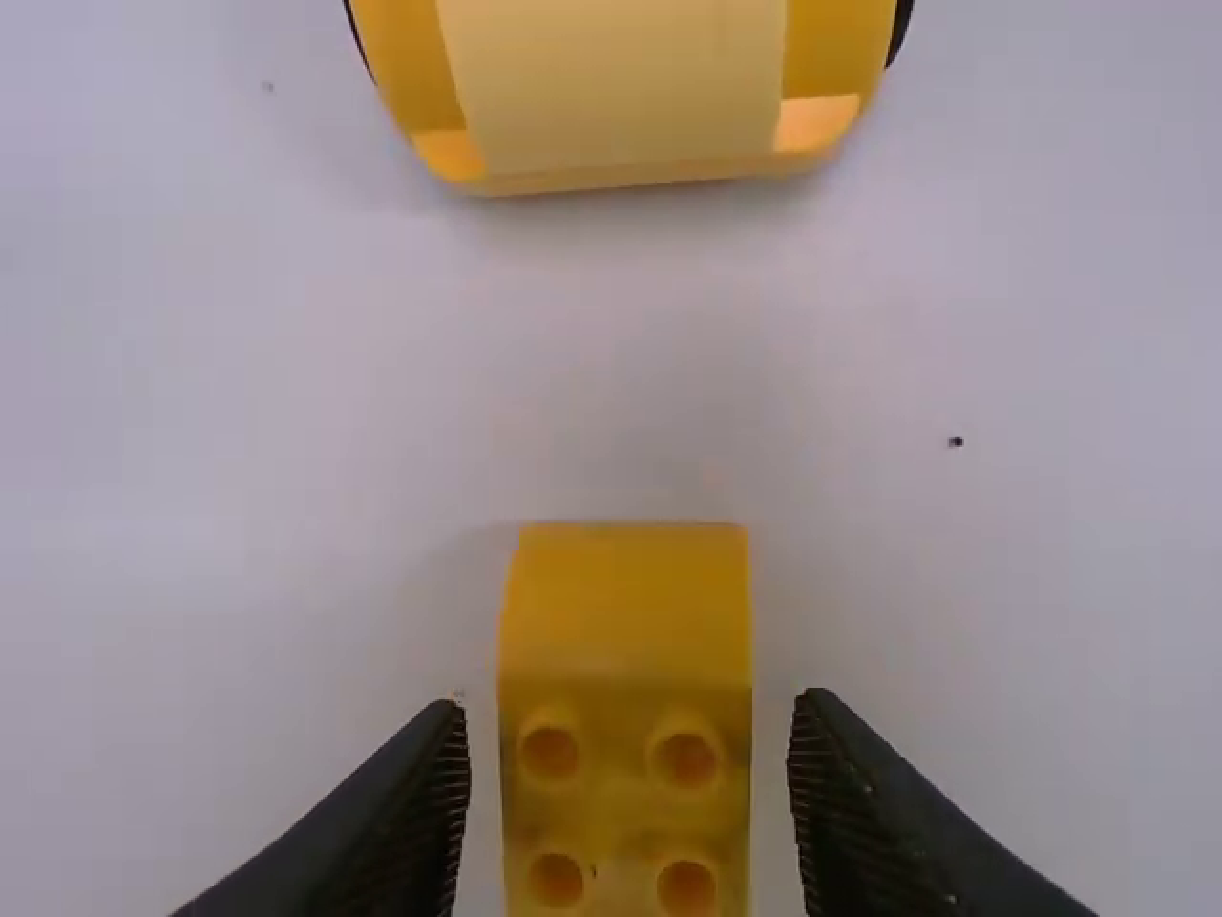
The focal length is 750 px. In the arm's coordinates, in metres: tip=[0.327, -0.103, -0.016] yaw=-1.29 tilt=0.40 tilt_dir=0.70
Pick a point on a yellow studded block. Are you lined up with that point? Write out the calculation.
Yellow studded block: at (627, 631)
Going straight down, the gripper lands at: (631, 736)
Offset right in the image ≈ 0.000 m
Offset up in the image ≈ 0.016 m
Image right, in the arm's axes = (cos(yaw), sin(yaw)) = (cos(-1.29), sin(-1.29)) = (0.277, -0.961)
Image up, in the arm's axes = (-sin(yaw), cos(yaw)) = (0.961, 0.277)
Move = offset right × image right + offset up × image up = 0.000 × (0.277, -0.961) + 0.016 × (0.961, 0.277) = (0.015, 0.004) m
New position = tip + move = (0.327, -0.103) + (0.015, 0.004) = (0.342, -0.099) m
Distance to move = √(0.015² + 0.004²) = 0.016 m
Lined up (within 0.02 m)? 0.016 < 0.02, so yes
